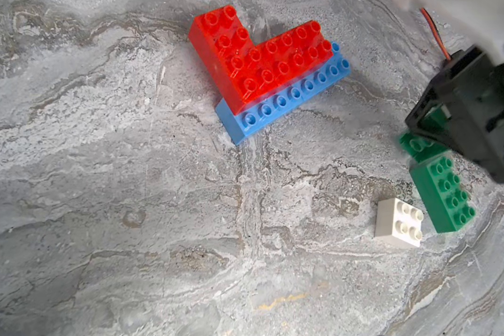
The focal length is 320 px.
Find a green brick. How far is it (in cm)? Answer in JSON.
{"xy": [437, 182], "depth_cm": 29.5}
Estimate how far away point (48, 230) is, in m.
0.183
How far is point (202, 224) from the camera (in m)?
0.218
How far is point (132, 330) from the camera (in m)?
0.189
